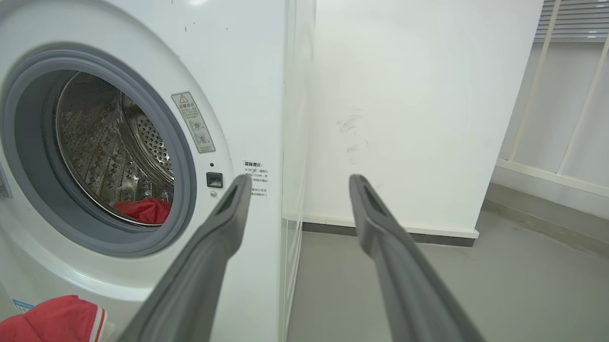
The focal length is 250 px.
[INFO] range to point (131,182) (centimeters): 72.0
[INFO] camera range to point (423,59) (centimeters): 80.1
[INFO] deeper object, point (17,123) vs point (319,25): point (319,25)
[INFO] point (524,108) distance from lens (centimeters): 122.6
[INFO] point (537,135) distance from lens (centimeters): 122.0
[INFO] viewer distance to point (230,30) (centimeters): 26.2
